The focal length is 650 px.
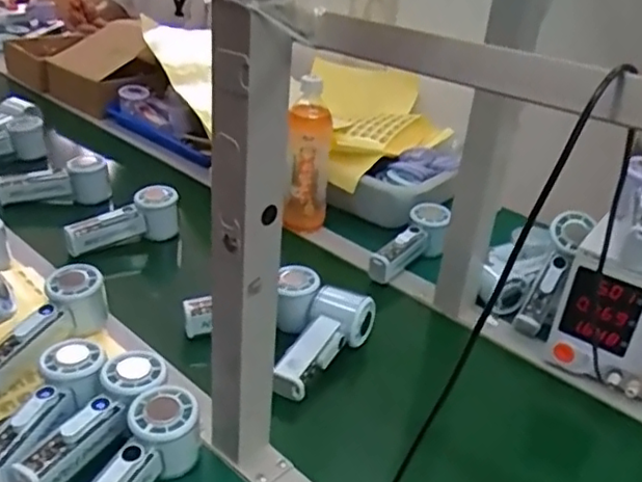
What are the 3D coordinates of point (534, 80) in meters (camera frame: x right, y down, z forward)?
(0.105, -0.079, 0.324)

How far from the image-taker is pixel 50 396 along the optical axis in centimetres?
56.9

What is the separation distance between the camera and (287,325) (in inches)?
29.65

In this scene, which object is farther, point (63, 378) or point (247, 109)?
point (63, 378)

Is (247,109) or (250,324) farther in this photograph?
(250,324)

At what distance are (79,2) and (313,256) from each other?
1267 millimetres

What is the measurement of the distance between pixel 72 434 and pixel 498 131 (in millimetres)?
516

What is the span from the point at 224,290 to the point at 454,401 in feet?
1.74

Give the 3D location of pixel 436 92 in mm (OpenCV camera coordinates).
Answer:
(205, -262, 1158)

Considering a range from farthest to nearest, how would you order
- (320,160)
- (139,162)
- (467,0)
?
(139,162), (467,0), (320,160)

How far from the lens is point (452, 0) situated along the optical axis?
115.1 cm

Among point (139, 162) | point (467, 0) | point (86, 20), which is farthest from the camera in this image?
point (86, 20)

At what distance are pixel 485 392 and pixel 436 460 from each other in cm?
15.9

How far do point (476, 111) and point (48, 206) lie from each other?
68.7cm

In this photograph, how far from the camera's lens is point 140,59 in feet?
4.64

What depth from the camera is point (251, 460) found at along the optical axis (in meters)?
0.58

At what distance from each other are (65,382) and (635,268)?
550 mm

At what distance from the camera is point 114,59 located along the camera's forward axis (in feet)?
5.17

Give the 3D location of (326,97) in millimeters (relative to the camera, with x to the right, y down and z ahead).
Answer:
(9, -238, 1085)

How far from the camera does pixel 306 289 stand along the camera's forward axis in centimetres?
75.3

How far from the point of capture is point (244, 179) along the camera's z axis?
441 mm

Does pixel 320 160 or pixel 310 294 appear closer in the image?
pixel 310 294

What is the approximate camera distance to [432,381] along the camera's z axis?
912 millimetres
